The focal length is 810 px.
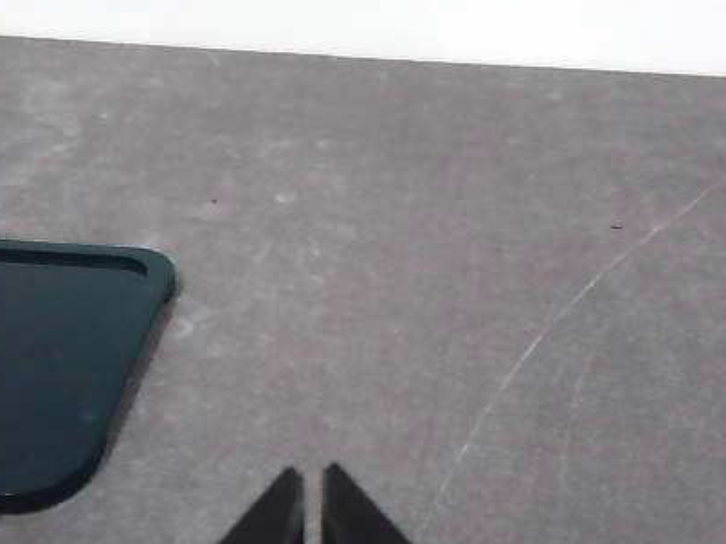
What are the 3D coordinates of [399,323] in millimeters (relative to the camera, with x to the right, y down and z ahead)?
(16, 23, 368)

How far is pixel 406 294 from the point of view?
1.274ft

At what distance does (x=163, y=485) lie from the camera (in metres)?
0.273

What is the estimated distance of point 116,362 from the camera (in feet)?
1.050

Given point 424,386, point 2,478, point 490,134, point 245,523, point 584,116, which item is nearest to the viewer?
point 245,523

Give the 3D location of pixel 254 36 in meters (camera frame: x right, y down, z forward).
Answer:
(-0.092, -0.199, 0.691)

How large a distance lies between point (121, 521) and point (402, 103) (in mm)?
425

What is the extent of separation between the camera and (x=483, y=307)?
1.259ft

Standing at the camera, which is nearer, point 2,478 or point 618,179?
point 2,478

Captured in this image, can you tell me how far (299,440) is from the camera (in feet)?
0.977

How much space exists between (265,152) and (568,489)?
31.1 cm

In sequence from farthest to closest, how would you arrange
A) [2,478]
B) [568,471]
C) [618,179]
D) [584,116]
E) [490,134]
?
[584,116], [490,134], [618,179], [568,471], [2,478]

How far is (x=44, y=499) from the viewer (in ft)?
0.854

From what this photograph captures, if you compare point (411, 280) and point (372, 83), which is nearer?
point (411, 280)

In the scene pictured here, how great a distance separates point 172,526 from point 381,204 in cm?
25.3

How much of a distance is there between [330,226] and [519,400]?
0.525 feet

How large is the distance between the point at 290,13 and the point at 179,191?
0.909ft

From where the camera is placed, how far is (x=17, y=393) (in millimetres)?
301

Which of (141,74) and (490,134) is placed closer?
(490,134)

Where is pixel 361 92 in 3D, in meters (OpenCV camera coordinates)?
(-0.002, -0.138, 0.632)

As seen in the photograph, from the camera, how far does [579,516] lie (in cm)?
27.7

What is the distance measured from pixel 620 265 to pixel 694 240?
0.057 meters

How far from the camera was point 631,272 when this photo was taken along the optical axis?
0.421m
